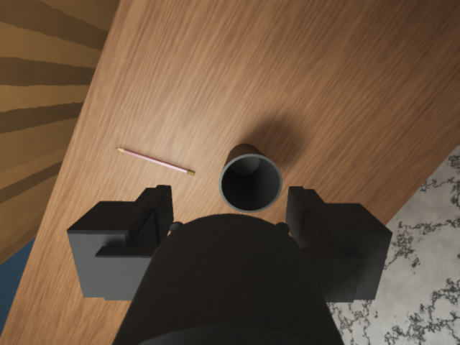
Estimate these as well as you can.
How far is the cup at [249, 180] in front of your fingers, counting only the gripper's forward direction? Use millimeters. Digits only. 204
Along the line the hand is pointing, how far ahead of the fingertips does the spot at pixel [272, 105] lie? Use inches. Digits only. 8.9
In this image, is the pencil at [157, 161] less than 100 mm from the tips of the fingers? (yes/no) No
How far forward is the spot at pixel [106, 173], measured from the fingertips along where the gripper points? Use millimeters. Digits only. 221
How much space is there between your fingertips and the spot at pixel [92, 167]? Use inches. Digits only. 12.2
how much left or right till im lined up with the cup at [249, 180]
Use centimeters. right by 2.9
